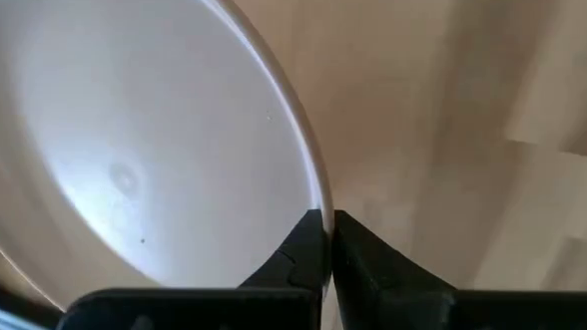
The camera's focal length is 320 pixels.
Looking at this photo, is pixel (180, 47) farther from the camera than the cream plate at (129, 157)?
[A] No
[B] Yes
A

